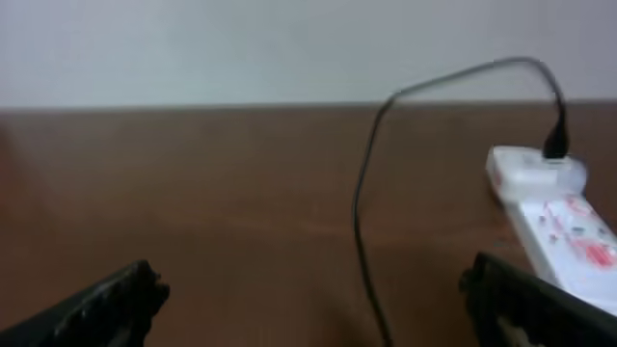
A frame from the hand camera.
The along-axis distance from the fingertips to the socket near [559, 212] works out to 17 centimetres.
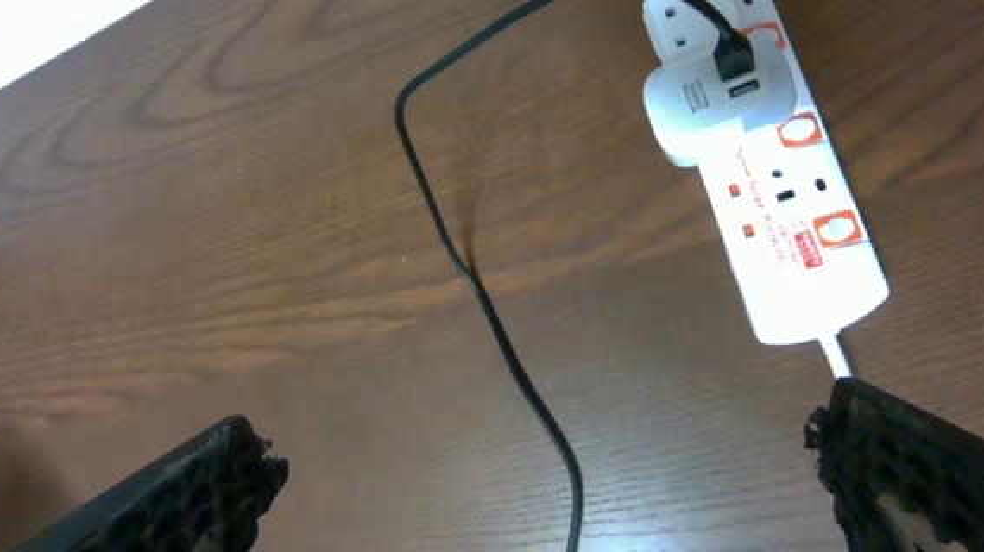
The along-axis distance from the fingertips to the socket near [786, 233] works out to 18 centimetres.
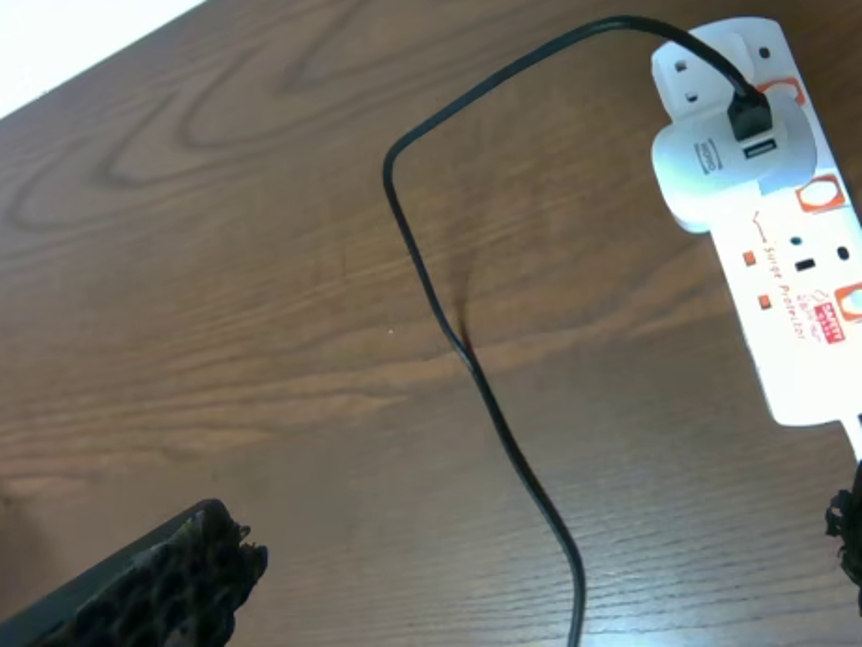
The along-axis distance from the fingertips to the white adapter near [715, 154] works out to 20 centimetres.
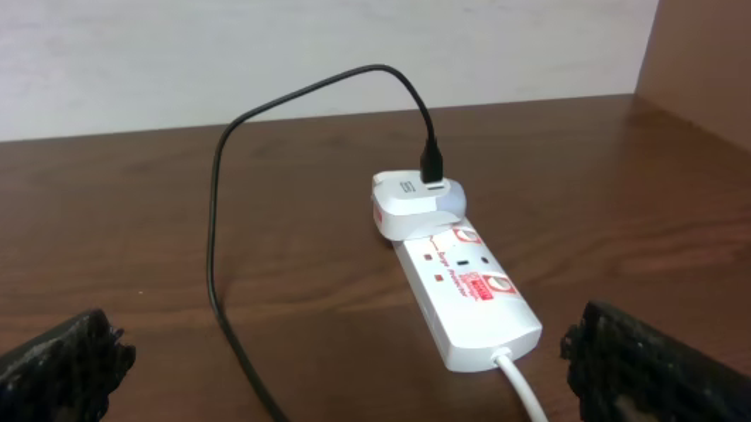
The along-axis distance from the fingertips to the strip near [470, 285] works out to 18 centimetres.
